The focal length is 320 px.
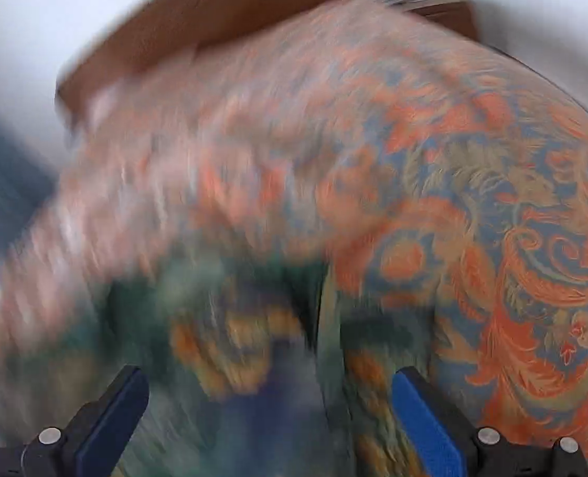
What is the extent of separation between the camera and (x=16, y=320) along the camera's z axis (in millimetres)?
552

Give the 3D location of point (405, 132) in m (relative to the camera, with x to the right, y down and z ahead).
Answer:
(0.127, -0.122, 0.336)

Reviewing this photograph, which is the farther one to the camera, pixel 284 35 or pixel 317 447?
pixel 284 35

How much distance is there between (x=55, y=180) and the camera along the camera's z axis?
2.026m

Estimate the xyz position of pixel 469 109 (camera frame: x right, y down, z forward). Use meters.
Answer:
(0.203, -0.153, 0.308)

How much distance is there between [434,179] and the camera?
0.912 feet

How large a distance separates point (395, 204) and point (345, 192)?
2.20 inches

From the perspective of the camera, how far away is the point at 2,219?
1.515 meters

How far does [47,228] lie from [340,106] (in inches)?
41.73

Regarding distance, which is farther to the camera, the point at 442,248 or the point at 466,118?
the point at 466,118

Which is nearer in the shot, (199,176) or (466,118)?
(466,118)

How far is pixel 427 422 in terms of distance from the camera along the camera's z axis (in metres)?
0.073

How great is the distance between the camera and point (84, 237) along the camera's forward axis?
0.600m

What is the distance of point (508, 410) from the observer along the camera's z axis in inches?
5.70

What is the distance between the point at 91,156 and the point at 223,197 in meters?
1.231

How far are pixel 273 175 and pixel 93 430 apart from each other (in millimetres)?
356

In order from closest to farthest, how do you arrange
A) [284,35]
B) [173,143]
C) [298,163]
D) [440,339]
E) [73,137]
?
[440,339] < [298,163] < [173,143] < [284,35] < [73,137]

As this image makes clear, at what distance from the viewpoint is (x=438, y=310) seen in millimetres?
210

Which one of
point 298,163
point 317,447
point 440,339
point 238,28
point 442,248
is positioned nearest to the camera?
point 317,447

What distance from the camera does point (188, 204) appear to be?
0.451 m

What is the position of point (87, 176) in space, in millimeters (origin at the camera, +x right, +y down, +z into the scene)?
(-793, -265, 1044)

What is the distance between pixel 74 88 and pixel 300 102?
1800mm

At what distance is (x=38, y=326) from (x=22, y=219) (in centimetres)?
193.1
